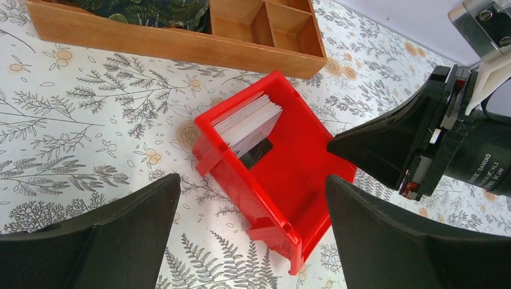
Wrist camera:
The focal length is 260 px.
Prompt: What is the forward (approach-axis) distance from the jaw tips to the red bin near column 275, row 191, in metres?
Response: 0.082 m.

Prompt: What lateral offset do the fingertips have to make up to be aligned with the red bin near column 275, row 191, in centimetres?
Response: Right 2.5 cm.

